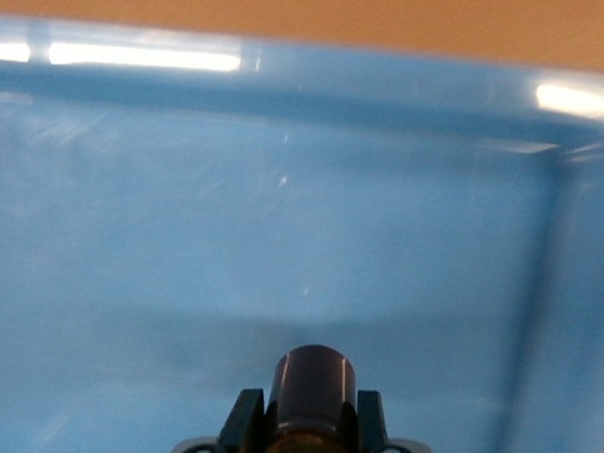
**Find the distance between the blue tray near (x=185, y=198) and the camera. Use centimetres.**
19.0 centimetres

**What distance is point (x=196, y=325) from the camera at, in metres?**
0.202 metres

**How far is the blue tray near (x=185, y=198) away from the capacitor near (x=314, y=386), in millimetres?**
89 millimetres

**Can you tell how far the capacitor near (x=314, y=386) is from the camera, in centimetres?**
14.2 centimetres

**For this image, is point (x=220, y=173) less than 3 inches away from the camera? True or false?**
False

